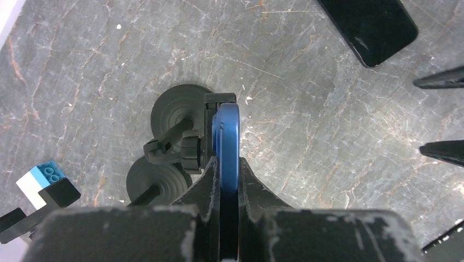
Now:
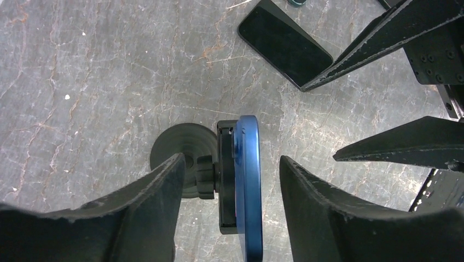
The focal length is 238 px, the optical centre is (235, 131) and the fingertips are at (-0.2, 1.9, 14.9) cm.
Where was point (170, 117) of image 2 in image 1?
[212, 67]
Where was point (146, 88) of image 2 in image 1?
[193, 31]
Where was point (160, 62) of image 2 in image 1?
[212, 4]
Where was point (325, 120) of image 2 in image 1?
[382, 106]
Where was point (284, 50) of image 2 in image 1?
[357, 12]
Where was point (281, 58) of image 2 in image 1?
[350, 20]
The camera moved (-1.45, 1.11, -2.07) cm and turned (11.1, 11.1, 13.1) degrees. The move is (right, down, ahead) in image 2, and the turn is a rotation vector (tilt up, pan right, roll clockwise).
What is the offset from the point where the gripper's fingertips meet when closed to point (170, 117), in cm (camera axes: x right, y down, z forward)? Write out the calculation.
Match in image 1: (212, 67)
Lens distortion: small, but the point shifts too little to triangulate reliably
Estimated depth ≈ 35.9 cm
Right of the camera = (x - centre x) · depth / focal length = (170 - 235) · 35.9 / 238 = -9.8 cm
Down from the camera = (y - centre y) · depth / focal length = (117 - 131) · 35.9 / 238 = -2.1 cm
Offset = (right, down, depth) - fingertips = (-9.8, -2.1, 35.9) - (-0.2, 1.9, 14.9) = (-9.6, -4.0, 21.0) cm
Between the fingers? no
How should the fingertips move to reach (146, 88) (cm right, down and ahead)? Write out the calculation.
Match in image 1: (193, 31)
Lens distortion: small
With the camera's turn undone = (193, 31) rotated by (-11.1, -11.1, -13.1) degrees = (130, 94)
Parallax in x = 130 - 146 = -16 px
Pixels from centre = 130 - 235 = -105 px
Depth = (focal length · move right - pixels from centre · move ahead) / parallax = (238 · (-1.45) - (-105) · (-2.07)) / (-16) = (-345.1 - 217.35) / (-16) = -562.45 / (-16) = 35.2 cm
Right of the camera = (x - centre x) · depth / focal length = (146 - 235) · 35.2 / 238 = -13.2 cm
Down from the camera = (y - centre y) · depth / focal length = (88 - 131) · 35.2 / 238 = -6.4 cm
Offset = (right, down, depth) - fingertips = (-13.2, -6.4, 35.2) - (-0.2, 1.9, 14.9) = (-13.0, -8.3, 20.3) cm
Between the fingers? no
